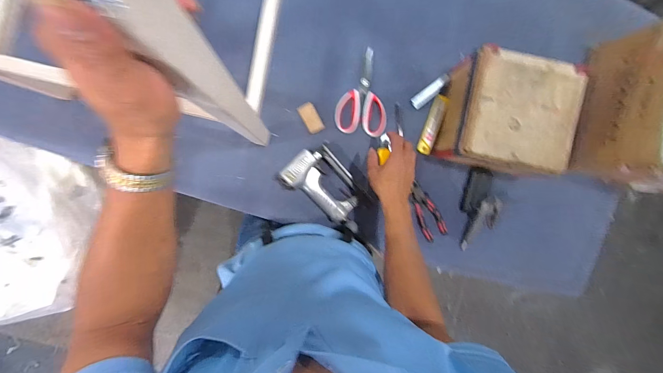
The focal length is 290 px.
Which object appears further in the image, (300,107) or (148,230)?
(300,107)

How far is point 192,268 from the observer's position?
4.585 ft

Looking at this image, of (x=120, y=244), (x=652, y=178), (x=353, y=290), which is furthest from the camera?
(x=652, y=178)

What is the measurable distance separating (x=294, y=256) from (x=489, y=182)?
19.20 inches

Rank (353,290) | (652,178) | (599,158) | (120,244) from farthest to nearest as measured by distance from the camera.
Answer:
1. (599,158)
2. (652,178)
3. (353,290)
4. (120,244)

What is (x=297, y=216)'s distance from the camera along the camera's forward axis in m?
0.69

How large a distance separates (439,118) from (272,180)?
0.41 metres

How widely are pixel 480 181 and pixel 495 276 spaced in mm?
256

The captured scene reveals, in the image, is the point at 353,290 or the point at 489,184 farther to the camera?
the point at 489,184

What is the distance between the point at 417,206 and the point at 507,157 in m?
0.21

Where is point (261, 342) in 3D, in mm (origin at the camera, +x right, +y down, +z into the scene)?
(-62, 137, 256)

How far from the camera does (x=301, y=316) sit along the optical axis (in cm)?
29.7

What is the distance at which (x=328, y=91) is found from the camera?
2.152 ft

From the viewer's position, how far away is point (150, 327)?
320mm

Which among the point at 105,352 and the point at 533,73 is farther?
the point at 533,73

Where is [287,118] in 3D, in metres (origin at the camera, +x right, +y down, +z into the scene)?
(-0.099, -0.152, 0.651)

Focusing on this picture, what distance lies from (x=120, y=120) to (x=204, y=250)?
136.2 centimetres

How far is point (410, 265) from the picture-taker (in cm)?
49.4

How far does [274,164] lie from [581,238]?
75.3 centimetres

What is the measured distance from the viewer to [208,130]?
0.61 metres

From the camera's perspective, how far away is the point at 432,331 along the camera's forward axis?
442mm

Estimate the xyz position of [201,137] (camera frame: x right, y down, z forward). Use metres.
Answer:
(-0.274, -0.103, 0.611)

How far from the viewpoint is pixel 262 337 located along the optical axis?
0.26 meters
